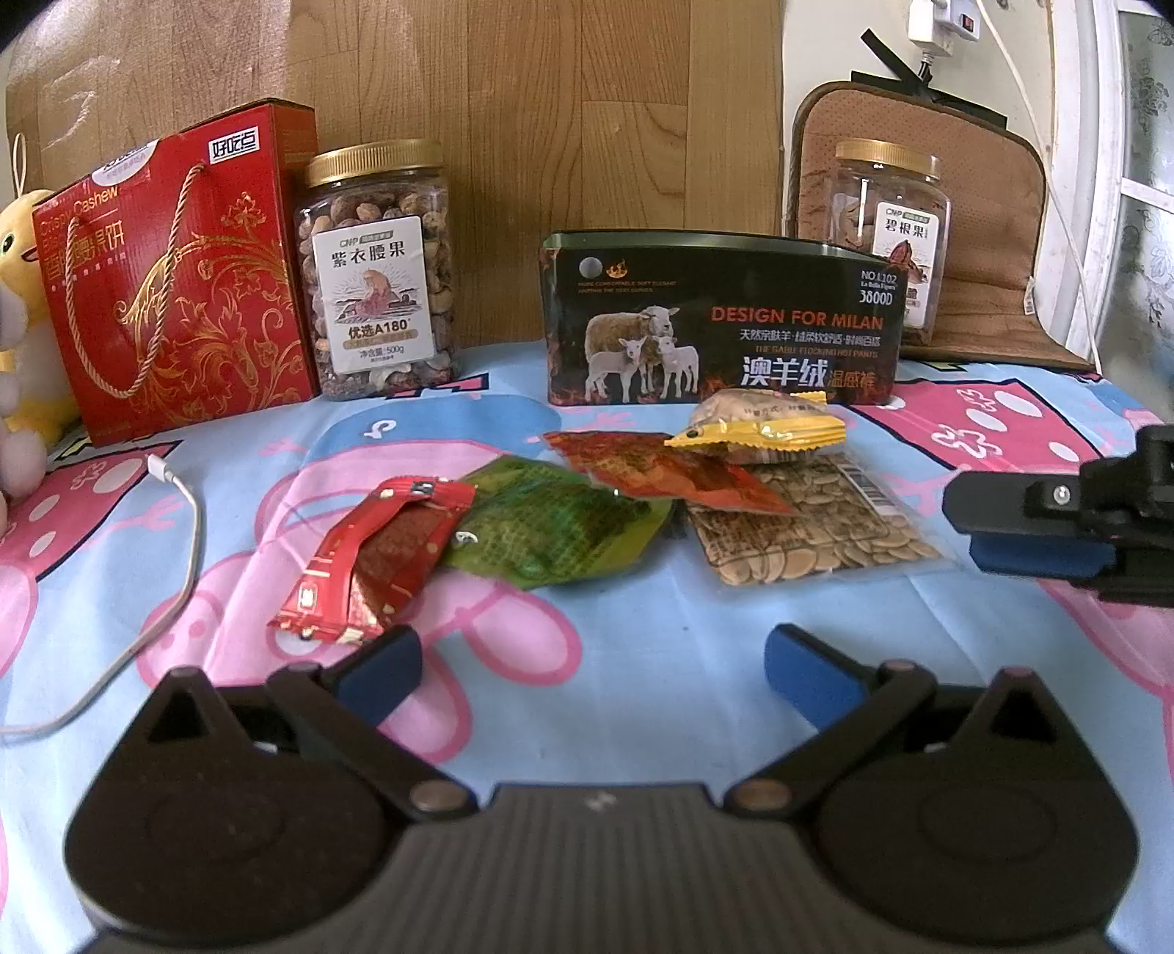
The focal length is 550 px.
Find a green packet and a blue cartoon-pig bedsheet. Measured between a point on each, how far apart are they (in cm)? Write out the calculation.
Green packet: at (540, 525), depth: about 17.4 cm
Blue cartoon-pig bedsheet: at (633, 677), depth: about 14.1 cm
Difference in the image plane: about 4.8 cm
Depth difference = 17.4 - 14.1 = 3.3 cm
Total distance = sqrt(difference in the image plane^2 + depth difference^2) = sqrt(4.8^2 + 3.3^2) = 5.8 cm
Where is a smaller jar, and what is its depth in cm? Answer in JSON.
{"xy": [373, 210], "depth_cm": 25.7}
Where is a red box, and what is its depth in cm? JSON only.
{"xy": [234, 343], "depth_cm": 27.4}
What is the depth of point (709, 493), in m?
0.168
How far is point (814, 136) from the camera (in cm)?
37.0
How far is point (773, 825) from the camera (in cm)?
5.3
